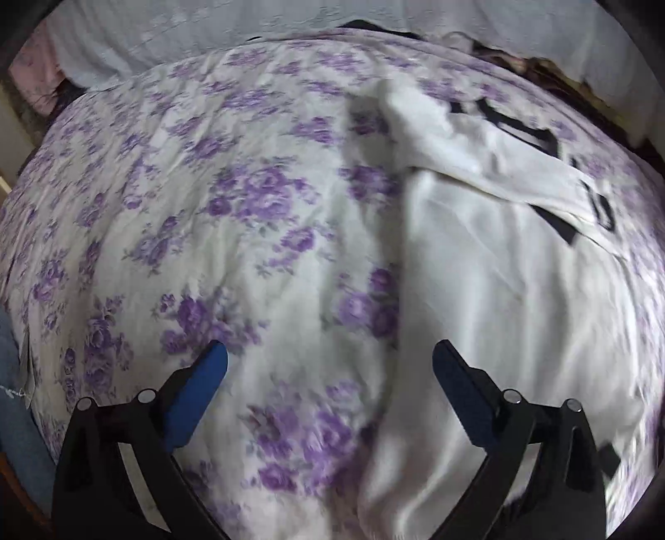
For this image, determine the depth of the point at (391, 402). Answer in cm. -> 12.0
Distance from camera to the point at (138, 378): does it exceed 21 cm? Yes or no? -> No.
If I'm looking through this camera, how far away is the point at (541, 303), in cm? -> 13.3
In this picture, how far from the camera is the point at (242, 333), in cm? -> 12.3
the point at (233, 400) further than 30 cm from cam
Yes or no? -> No.
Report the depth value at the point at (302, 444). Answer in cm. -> 10.6
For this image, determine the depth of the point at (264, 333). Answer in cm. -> 12.5
